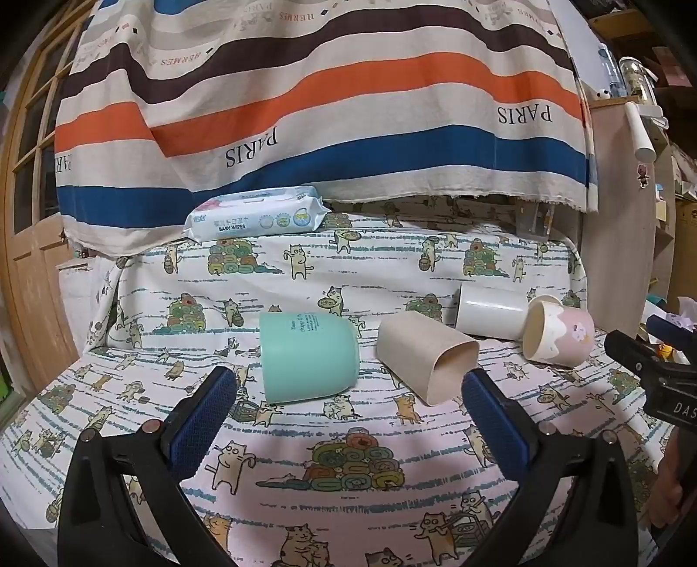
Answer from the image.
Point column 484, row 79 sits 0.31 m from the camera.
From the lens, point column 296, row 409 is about 0.24 m away.
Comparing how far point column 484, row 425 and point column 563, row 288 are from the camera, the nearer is point column 484, row 425.
